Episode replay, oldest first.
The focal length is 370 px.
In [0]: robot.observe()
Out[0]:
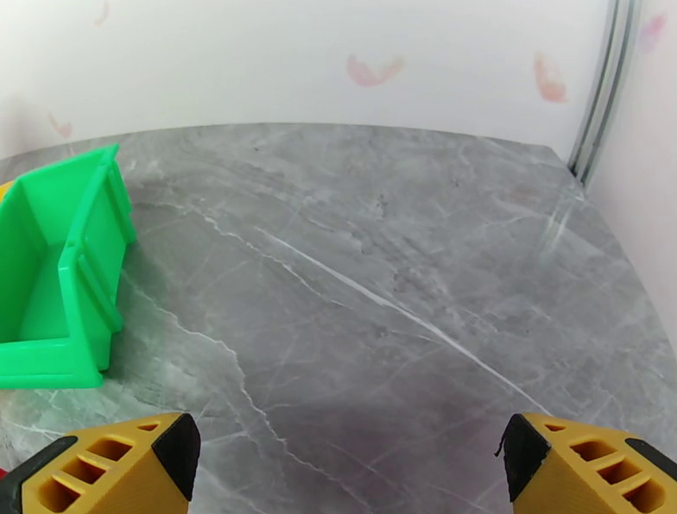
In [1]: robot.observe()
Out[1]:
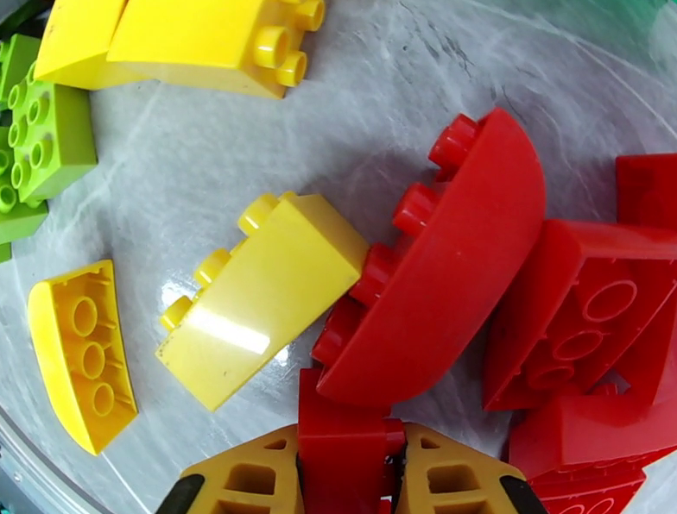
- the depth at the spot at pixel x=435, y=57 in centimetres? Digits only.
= 8.2
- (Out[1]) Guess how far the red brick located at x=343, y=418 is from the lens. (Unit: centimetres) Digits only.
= 7.4
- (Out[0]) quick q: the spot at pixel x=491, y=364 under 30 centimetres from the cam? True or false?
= True
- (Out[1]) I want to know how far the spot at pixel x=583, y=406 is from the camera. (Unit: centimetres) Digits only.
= 7.0
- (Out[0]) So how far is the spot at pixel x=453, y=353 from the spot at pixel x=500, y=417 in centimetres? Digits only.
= 5.0
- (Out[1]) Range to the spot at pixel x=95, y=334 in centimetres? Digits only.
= 10.2
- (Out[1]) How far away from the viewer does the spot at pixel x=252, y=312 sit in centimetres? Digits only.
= 6.8
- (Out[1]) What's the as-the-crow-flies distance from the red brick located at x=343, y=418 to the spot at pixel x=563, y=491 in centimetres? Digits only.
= 7.7
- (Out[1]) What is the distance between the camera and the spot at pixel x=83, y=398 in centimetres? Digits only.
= 8.9
